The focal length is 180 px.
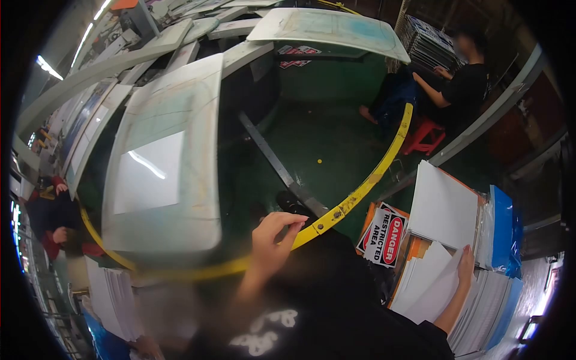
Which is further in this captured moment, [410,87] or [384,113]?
[384,113]

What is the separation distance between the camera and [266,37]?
0.691 m

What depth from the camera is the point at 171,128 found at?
544mm

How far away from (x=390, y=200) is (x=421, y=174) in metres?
0.711

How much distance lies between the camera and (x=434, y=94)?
2.378 feet

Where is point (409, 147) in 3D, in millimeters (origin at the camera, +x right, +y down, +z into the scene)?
(989, -303, 1296)

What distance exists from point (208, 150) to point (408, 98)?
952mm

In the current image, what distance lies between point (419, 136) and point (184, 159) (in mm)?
1542

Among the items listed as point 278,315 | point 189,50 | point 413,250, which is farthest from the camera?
point 189,50

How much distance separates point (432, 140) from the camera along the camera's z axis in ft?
4.109

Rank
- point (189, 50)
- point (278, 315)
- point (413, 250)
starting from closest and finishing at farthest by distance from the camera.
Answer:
point (278, 315), point (413, 250), point (189, 50)

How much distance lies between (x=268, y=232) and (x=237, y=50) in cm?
94.4

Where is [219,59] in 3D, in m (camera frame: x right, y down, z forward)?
(-0.330, -0.564, 0.651)

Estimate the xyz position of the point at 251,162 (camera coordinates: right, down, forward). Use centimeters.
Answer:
(-28.1, -14.6, 127.1)

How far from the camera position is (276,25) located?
0.734 m

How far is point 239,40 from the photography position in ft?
4.646

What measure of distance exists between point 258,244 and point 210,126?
1.382 ft

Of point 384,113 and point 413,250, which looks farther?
point 384,113

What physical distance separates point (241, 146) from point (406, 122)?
38.87 inches

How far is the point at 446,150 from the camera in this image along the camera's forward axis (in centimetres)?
43.9

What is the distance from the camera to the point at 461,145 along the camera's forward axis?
0.366 m

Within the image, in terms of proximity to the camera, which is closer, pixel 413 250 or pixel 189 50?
pixel 413 250

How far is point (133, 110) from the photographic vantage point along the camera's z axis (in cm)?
62.3
